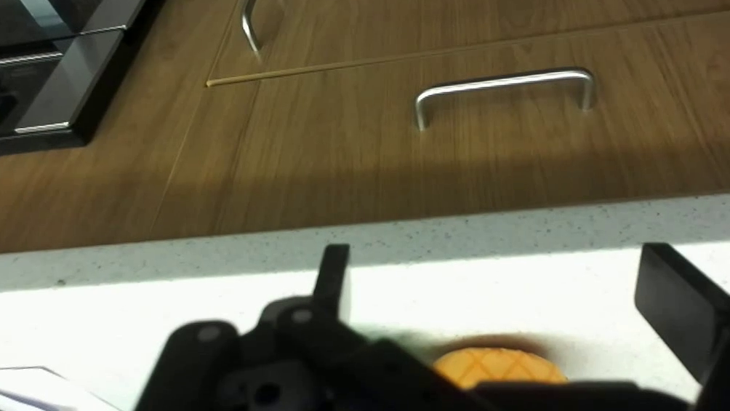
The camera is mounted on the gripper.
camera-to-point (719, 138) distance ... 28 cm
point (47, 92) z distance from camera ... 43 cm
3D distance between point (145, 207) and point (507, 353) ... 25 cm
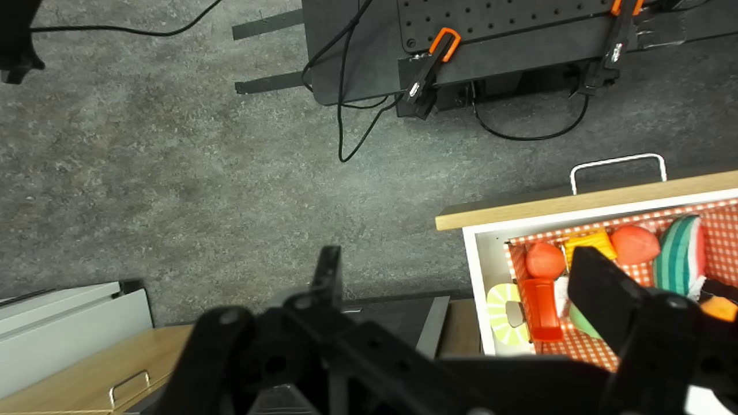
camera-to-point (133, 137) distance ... 172 cm
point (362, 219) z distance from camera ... 151 cm
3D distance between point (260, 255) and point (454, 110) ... 90 cm
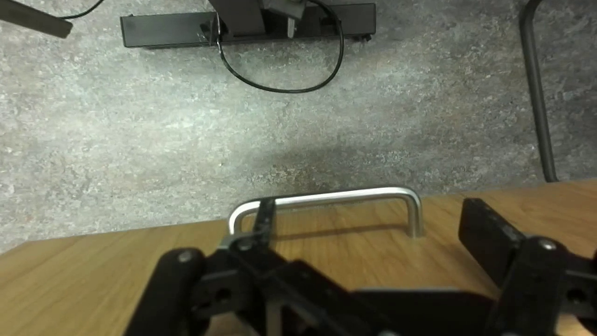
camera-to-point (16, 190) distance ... 100 cm
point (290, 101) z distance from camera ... 99 cm
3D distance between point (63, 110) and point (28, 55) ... 17 cm
